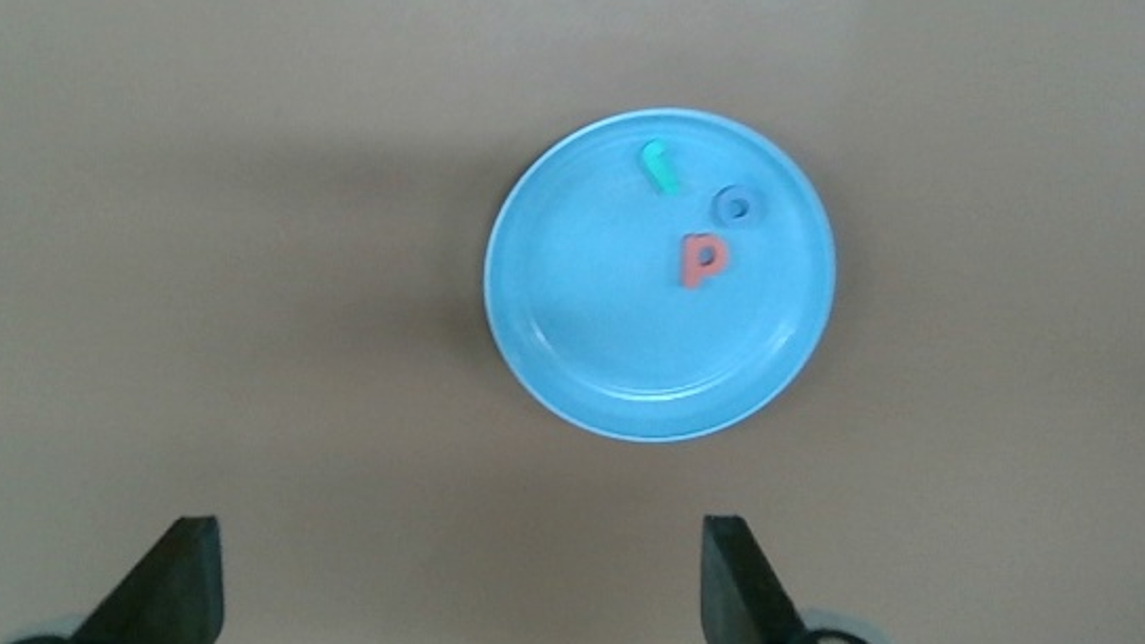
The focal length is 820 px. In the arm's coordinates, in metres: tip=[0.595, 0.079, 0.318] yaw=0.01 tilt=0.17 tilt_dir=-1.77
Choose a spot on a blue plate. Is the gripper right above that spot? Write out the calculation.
Blue plate: pixel (563, 346)
Going straight down, the gripper lands at: (515, 200)
Gap right in the image ≈ 0.026 m
Gap up in the image ≈ -0.093 m
Image right, in the arm's axes = (cos(yaw), sin(yaw)) = (cos(0.01), sin(0.01)) = (1.000, 0.010)
Image up, in the arm's axes = (-sin(yaw), cos(yaw)) = (-0.010, 1.000)
Move = gap right · image right + gap up · image up = 0.026 · (1.000, 0.010) + (-0.093) · (-0.010, 1.000) = (0.027, -0.093) m
New position = tip + move = (0.595, 0.079) + (0.027, -0.093) = (0.622, -0.014) m
Distance to move = √(0.027² + (-0.093)²) = 0.097 m
Lined up (within 0.02 m)? 0.097 ≥ 0.02, so no
